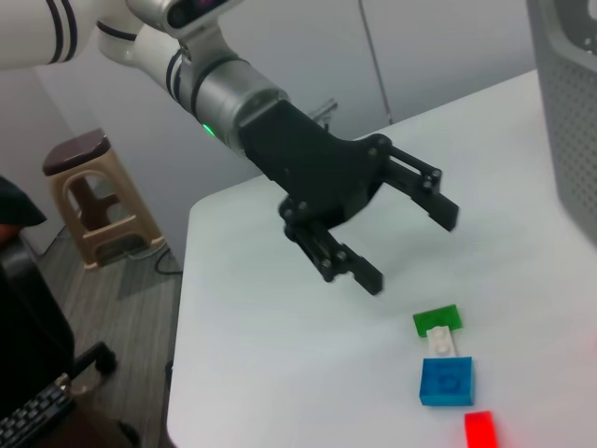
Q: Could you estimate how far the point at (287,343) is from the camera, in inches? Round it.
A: approximately 18 inches
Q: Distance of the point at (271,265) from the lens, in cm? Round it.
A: approximately 56 centimetres
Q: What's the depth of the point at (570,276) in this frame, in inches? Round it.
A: approximately 16 inches
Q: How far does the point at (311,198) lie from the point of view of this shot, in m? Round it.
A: approximately 0.38 metres
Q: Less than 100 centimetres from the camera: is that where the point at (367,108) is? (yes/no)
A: yes
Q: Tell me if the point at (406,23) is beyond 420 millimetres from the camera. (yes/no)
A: yes
